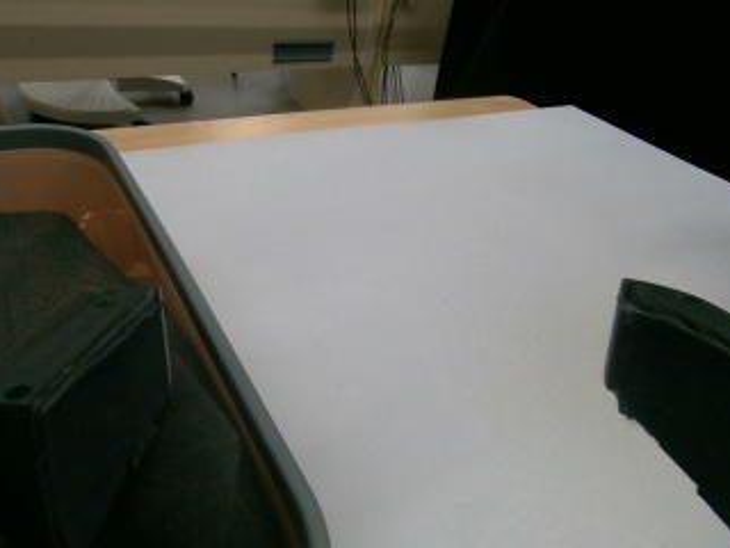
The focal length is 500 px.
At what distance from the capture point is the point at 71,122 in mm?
1604

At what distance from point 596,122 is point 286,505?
0.686 metres

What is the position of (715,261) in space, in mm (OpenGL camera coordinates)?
(288, 10, -423)

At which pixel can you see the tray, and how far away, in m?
[195, 332], 0.161 m

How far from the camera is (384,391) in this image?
0.851 ft

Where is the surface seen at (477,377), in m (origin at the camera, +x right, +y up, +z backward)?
(0.062, -0.057, -0.278)

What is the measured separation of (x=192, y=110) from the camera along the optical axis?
196.2 centimetres

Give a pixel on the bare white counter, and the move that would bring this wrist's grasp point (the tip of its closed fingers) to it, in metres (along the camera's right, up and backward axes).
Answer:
[443, 284], offset (0.050, 0.001, -0.226)

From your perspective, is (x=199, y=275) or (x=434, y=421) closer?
(x=434, y=421)

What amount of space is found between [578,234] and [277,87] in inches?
85.45

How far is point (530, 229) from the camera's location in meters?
0.416

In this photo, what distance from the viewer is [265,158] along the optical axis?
1.450ft

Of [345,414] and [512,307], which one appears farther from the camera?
[512,307]

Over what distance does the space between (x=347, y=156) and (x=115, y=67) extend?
1137 millimetres

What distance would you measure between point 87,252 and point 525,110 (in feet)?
1.945

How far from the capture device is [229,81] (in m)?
2.305

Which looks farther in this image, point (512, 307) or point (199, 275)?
point (512, 307)

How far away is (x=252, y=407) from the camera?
13.3 cm

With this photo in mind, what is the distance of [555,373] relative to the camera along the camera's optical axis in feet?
0.953
